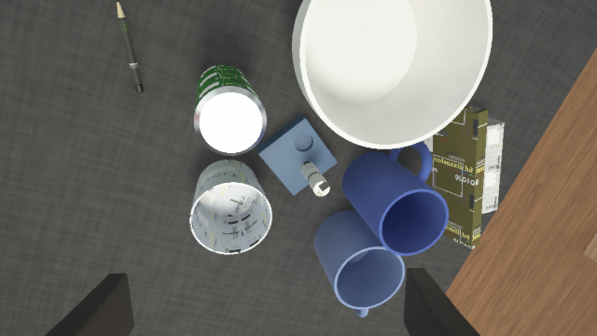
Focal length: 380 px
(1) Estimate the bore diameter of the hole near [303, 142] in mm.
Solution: 22 mm.
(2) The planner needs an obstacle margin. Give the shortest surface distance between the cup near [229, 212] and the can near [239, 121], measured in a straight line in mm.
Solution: 46 mm.
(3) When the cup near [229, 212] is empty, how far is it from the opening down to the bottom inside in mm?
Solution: 68 mm.
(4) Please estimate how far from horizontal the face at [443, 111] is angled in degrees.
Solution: 88°.
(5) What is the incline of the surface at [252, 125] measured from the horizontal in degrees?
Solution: 0°.
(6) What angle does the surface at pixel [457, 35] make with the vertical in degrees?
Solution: 9°.
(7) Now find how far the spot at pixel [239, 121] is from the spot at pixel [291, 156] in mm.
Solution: 149 mm.
